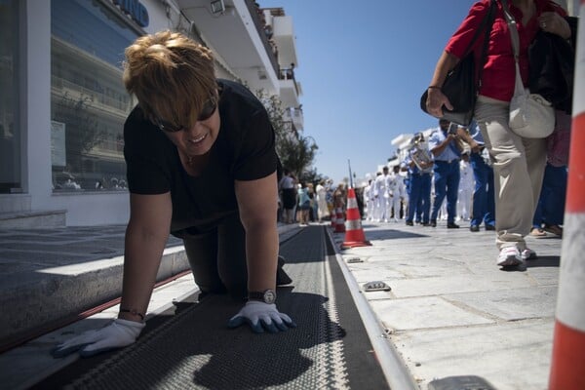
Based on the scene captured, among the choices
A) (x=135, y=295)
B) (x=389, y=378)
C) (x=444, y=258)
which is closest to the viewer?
(x=389, y=378)

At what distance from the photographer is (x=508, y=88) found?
111 inches

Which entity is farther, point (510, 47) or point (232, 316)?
point (510, 47)

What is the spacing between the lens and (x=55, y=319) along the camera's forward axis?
7.02ft

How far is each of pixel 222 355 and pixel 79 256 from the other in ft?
6.60

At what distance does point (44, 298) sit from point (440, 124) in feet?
21.6

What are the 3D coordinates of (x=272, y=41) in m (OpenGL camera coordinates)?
(-1.40, 10.72, -28.36)

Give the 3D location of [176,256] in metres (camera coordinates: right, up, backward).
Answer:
(-1.07, -0.57, -3.77)

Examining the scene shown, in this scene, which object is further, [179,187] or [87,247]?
[87,247]

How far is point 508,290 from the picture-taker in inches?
85.2

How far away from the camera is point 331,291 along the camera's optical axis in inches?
97.3

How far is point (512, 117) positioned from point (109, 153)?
704cm

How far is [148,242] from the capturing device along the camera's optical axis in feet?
5.72

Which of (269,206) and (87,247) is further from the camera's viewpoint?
(87,247)

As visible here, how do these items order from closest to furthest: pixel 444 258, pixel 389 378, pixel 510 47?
pixel 389 378
pixel 510 47
pixel 444 258

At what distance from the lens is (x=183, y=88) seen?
58.2 inches

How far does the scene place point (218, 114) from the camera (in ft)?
5.87

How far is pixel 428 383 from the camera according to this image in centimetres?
112

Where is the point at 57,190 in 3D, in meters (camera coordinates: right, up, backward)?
(-3.58, 0.07, -6.17)

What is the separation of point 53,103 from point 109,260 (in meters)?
4.45

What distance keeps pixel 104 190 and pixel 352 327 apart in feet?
23.0

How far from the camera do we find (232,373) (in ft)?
4.25

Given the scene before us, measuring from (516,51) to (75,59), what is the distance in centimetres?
675
